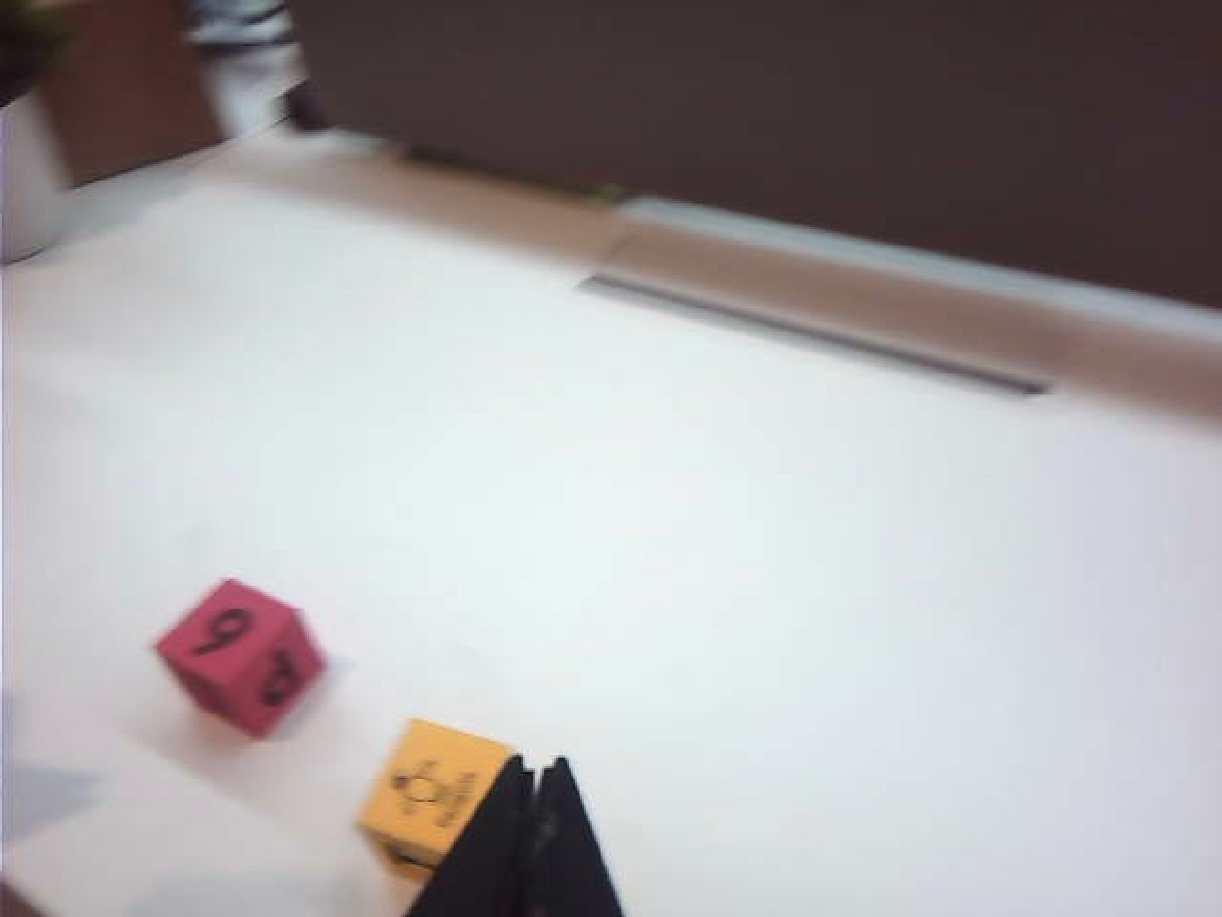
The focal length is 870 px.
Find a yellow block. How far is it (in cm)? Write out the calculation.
Location: (434, 782)
Edge pixels: (387, 863), (463, 732)
Size in the image = sqrt((463 - 387)^2 + (863 - 732)^2) = 151 px
Actual size ≈ 6.4 cm
Distance = focal length * actual size / size in the image = 870 * 6.4 / 151 = 36.9 cm
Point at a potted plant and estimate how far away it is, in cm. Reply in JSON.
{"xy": [31, 29], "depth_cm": 76.9}
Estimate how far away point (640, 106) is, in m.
0.73
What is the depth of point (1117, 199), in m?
0.60
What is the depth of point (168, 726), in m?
0.46
